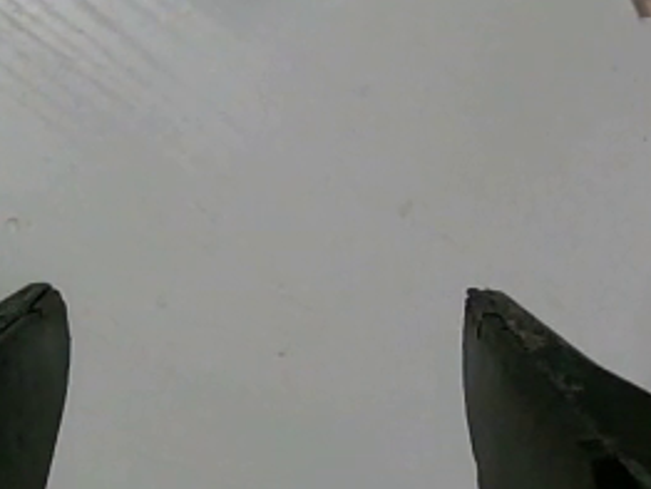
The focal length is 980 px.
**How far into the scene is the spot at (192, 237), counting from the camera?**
29.9 cm.

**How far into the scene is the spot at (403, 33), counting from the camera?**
33.0 cm.

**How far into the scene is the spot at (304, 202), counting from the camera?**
32.2 cm.

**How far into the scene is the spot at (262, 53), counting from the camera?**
29.8 cm.

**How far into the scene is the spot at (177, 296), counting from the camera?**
30.1 cm.

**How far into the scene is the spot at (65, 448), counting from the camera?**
29.0 cm.

